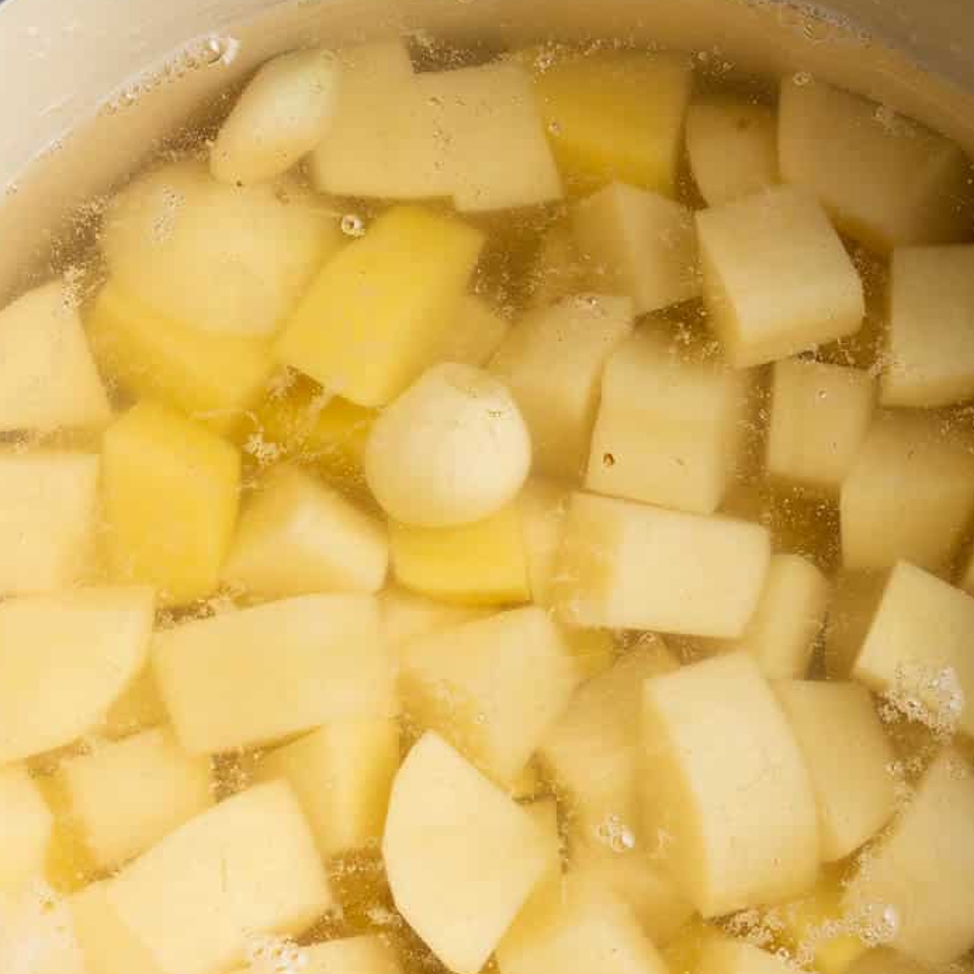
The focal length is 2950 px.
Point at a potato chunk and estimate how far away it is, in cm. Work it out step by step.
Pixel: (725, 787)
Edge pixels: (690, 665), (761, 898)
Size in pixels = sqrt((761 - 690)^2 + (898 - 665)^2) = 244 px
Physical size ≈ 3.5 cm
Depth = focal length * physical size / size in pixels = 2950 * 3.5 / 244 = 42.3 cm
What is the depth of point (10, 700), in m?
0.424
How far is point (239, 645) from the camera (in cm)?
42.5
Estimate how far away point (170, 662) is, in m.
0.425
